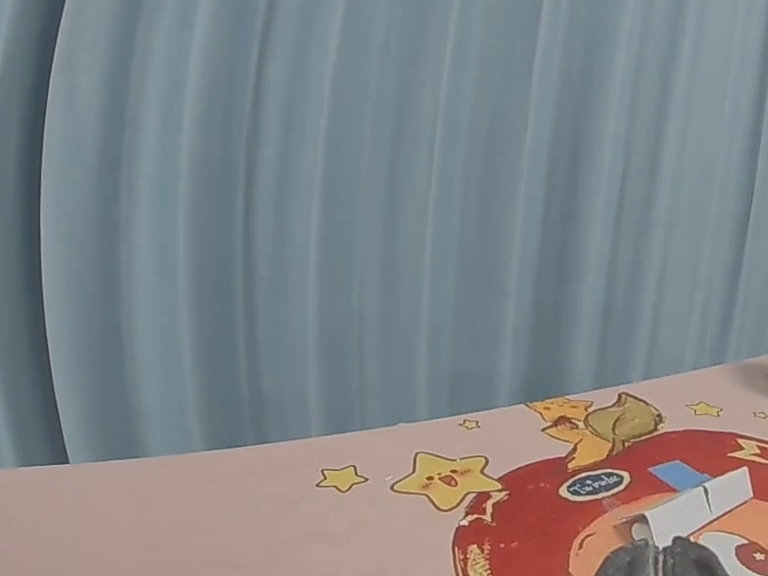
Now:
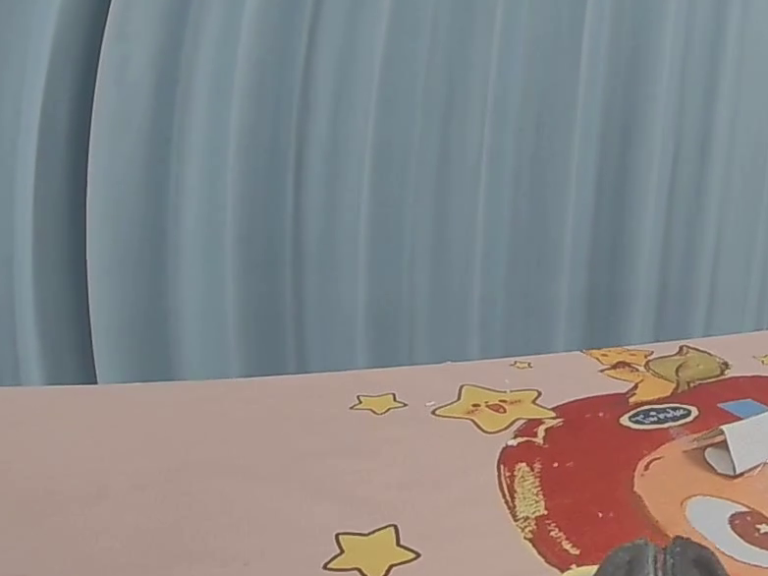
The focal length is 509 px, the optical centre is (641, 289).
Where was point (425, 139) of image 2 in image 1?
[374, 165]
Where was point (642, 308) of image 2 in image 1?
[587, 329]
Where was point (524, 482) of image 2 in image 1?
[476, 565]
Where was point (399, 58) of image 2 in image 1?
[348, 84]
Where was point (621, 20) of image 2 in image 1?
[573, 41]
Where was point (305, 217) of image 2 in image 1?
[256, 245]
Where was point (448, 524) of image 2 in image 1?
out of view
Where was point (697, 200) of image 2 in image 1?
[644, 217]
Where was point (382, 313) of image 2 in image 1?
[333, 337]
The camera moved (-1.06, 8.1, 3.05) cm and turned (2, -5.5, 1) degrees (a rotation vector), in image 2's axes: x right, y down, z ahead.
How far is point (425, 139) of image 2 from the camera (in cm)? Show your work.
Match in image 1: (374, 165)
Lens distortion: too large to triangulate
Depth ≈ 80.8 cm
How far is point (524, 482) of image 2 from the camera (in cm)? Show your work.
Match in image 1: (476, 565)
Lens distortion: too large to triangulate
Depth ≈ 25.8 cm
